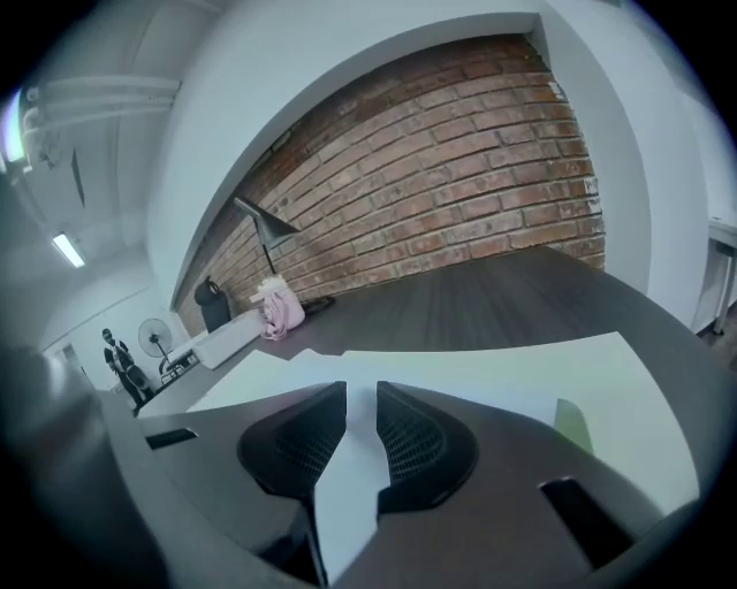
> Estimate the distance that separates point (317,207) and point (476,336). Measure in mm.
632 mm
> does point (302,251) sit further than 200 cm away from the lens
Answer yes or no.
No
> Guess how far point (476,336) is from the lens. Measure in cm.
20.6 cm
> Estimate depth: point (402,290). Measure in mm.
465 mm
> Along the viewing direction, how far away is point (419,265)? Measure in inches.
21.3 in
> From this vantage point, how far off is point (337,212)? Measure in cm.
57.0 cm
